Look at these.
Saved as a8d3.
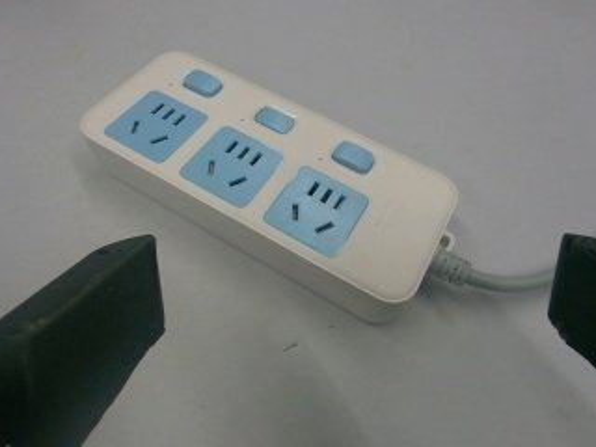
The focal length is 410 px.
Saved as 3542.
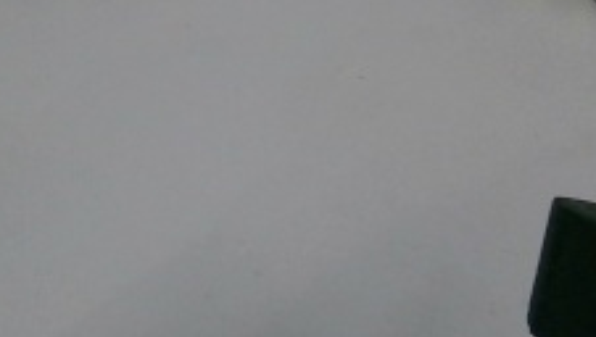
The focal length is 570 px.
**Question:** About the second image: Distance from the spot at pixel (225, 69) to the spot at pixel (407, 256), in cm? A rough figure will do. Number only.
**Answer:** 11

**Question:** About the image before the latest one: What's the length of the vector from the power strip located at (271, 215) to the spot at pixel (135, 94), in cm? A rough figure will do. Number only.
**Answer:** 9

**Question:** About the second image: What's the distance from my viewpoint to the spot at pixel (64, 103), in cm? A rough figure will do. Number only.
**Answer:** 24

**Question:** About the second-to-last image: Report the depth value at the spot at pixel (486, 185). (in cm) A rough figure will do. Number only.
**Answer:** 21

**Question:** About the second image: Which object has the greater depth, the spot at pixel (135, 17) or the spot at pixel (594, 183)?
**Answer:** spot at pixel (135, 17)

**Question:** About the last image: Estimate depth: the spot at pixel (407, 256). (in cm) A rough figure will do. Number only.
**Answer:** 18

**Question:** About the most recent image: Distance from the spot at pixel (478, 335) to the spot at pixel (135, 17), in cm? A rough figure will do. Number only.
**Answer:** 21

